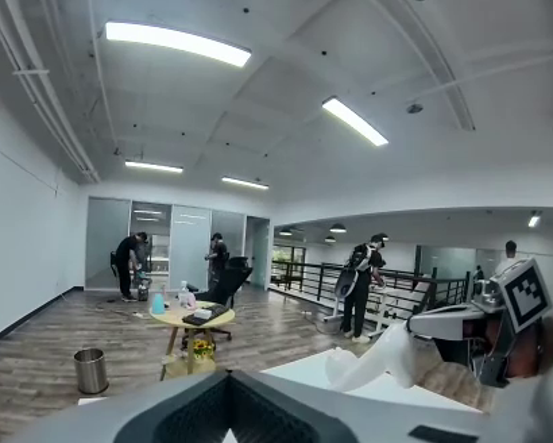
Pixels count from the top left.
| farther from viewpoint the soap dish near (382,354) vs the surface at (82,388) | the surface at (82,388) |
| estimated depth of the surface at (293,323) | 3.19 m |
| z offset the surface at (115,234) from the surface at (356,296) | 0.98 m |
